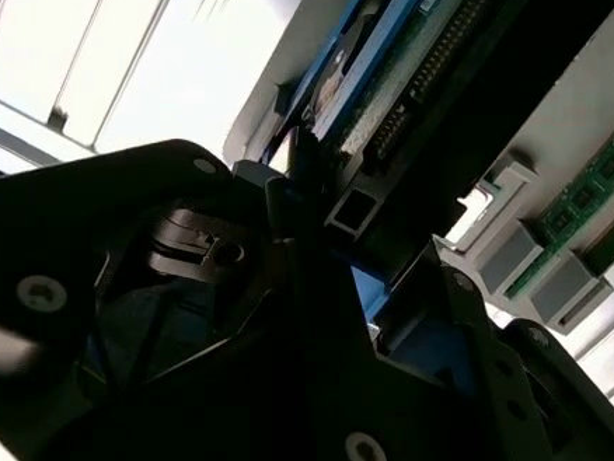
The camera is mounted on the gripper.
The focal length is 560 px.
Could you check if the spot at pixel <411, 28> is closer to the camera than 7 cm? Answer in JSON.
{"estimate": false}
Find how much deeper the spot at pixel <115, 56> is than the disk seen at <435, 46> in this image. Answer in cm. Round it. Answer in JSON.
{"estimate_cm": 14}
Work out how far the spot at pixel <583, 379> is from the camera's viewpoint. Answer in cm. Round it. Answer in JSON.
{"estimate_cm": 12}
between the spot at pixel <23, 30> and the spot at pixel <32, 346> which is further from camera
Answer in JSON.
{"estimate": "spot at pixel <23, 30>"}
Kindly provide the distance between the disk seen at <435, 46> and the spot at pixel <411, 28>. Answer in cm. Round it. Answer in JSON.
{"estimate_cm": 2}
